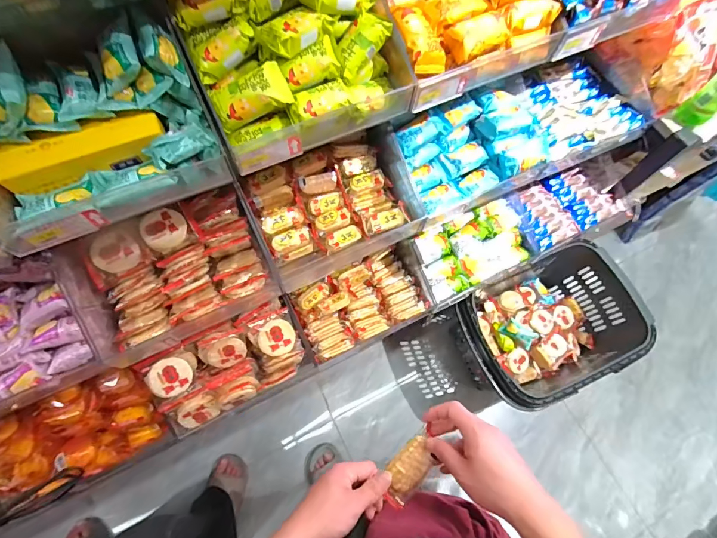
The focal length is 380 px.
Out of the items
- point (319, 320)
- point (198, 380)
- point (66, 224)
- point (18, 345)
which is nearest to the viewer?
point (66, 224)

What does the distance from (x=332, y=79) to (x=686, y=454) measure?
1766 millimetres

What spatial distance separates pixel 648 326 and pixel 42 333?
1.44m

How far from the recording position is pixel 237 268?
728 mm

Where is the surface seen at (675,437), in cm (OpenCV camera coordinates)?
(117.4, 62.2, 138.7)

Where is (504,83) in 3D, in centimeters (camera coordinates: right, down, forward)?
(30.7, -39.1, 78.6)

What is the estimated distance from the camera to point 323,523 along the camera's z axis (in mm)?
424

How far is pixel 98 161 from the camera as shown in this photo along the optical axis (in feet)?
1.87

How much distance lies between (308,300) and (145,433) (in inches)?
16.43

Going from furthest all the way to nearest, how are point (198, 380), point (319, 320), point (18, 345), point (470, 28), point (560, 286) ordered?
point (560, 286), point (319, 320), point (198, 380), point (18, 345), point (470, 28)

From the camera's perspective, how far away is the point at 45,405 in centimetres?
67.9

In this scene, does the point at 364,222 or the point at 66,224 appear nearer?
the point at 66,224

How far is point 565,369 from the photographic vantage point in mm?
1263

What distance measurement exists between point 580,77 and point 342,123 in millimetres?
684

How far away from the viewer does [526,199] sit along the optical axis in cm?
99.5

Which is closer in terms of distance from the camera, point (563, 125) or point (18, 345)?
point (18, 345)

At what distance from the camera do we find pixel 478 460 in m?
0.42

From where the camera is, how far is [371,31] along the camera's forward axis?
56.0cm

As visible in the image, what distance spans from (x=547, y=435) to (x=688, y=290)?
940 millimetres

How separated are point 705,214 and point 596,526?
1.48 meters

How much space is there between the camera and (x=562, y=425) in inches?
55.09

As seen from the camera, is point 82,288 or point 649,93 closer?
point 82,288

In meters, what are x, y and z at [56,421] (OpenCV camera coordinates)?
(-0.545, 0.275, 0.695)
